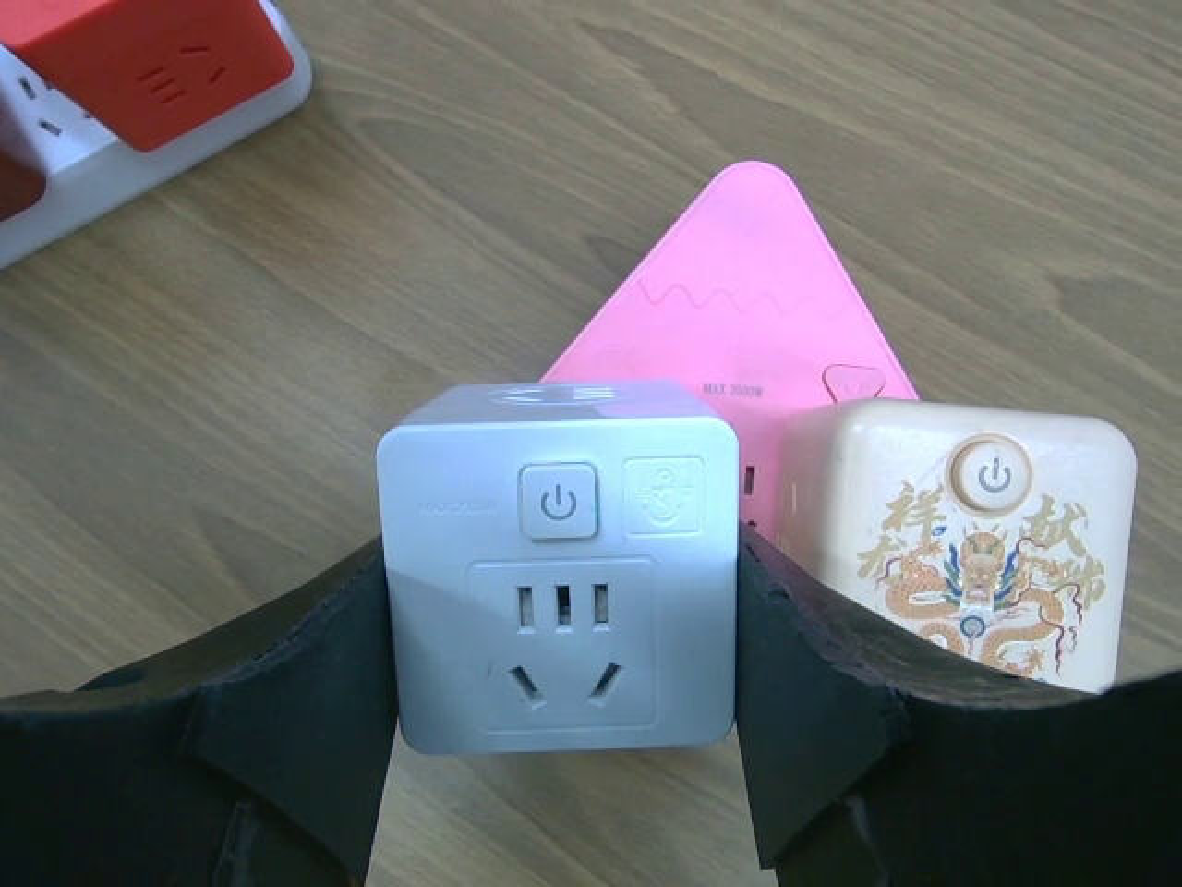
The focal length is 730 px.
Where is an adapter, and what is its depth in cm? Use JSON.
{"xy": [560, 518], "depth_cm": 11.6}
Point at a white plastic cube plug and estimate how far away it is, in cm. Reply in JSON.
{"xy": [974, 525], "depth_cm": 13.2}
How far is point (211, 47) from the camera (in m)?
0.206
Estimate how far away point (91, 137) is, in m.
0.230
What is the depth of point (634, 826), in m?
0.208
